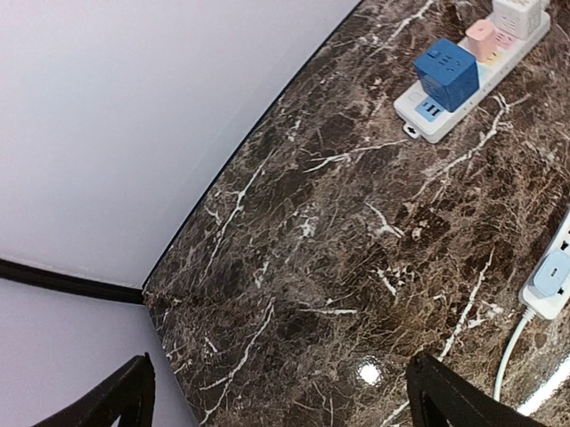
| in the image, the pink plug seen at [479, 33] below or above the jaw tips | above |
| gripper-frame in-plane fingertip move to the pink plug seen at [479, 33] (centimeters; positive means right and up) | (25.3, 18.4) |
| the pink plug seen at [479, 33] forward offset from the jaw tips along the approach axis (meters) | 0.290 |
